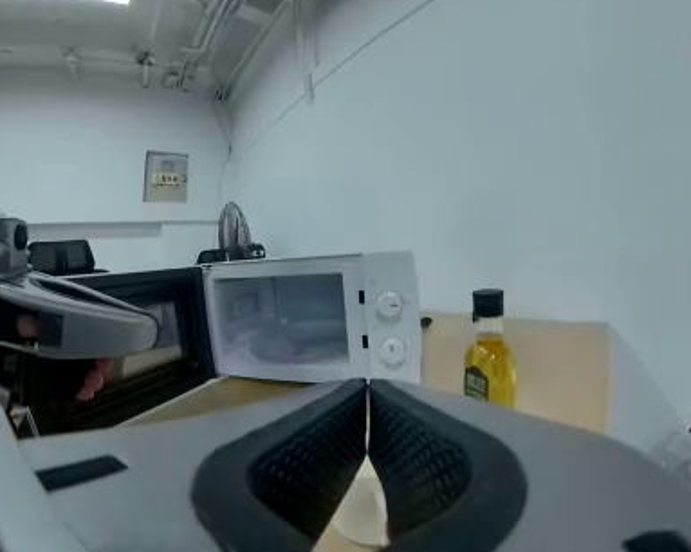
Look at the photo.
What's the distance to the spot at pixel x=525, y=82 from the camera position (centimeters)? ~65.2 cm
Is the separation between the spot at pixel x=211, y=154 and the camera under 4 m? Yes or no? Yes
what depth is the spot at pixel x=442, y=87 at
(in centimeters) ~89.2 cm
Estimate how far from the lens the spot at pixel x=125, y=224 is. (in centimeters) ~234.7 cm
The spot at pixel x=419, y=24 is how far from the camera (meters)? ~0.904 m
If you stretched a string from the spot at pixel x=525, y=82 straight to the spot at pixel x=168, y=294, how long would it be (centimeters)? ~115.8 cm
